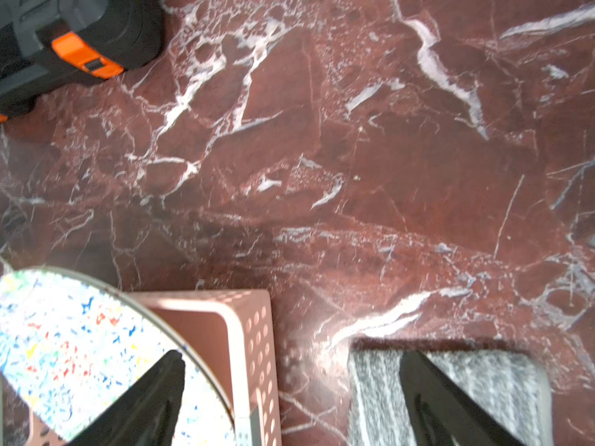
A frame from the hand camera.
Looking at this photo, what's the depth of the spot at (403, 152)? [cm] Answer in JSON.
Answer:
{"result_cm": 21.2}
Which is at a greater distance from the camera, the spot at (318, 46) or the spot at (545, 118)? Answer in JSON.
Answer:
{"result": "spot at (318, 46)"}
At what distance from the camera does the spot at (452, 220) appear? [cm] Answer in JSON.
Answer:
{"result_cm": 20.1}
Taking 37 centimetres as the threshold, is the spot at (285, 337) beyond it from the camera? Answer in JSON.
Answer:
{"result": false}
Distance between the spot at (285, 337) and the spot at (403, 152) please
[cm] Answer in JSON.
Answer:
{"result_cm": 18.7}
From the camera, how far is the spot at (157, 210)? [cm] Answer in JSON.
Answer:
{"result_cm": 28.4}
